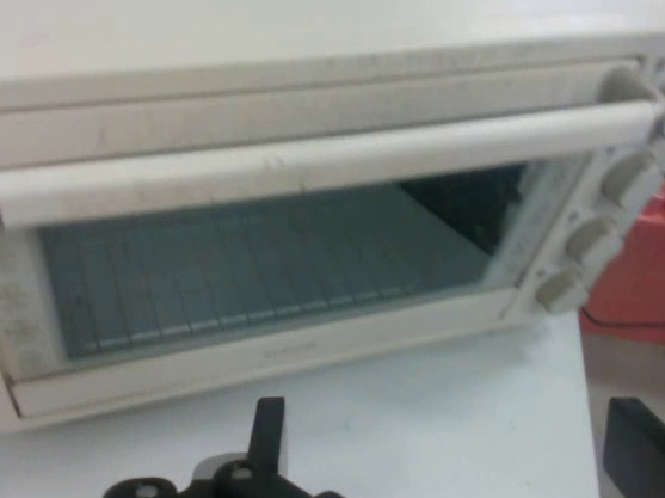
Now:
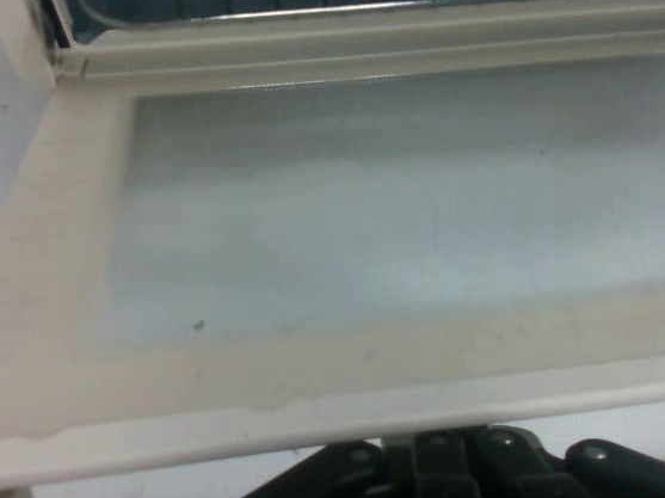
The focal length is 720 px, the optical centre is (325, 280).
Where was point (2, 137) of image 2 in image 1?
out of view
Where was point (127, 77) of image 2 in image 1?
[68, 407]
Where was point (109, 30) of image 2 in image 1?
[57, 380]
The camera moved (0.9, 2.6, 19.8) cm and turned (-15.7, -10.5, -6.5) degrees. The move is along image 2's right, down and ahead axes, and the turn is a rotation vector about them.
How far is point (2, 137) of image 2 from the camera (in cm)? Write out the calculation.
Same point in image 1: out of view, so can't triangulate
Estimated depth ≈ 37.6 cm
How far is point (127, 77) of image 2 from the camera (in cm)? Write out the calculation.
Same point in image 1: (68, 407)
Lens distortion: small
Without the rotation = (68, 407) rotated by (15.7, 10.5, 6.5) degrees = (210, 186)
Shift in y = 186 - 77 = 109 px
Pixels from centre = 186 - 280 = -94 px
Depth = (focal length · move down - pixels from centre · move ahead) / shift = (720 · 2.6 - (-94) · 19.8) / 109 = (1872 - (-1861.2)) / 109 = 3733.2 / 109 = 34.2 cm
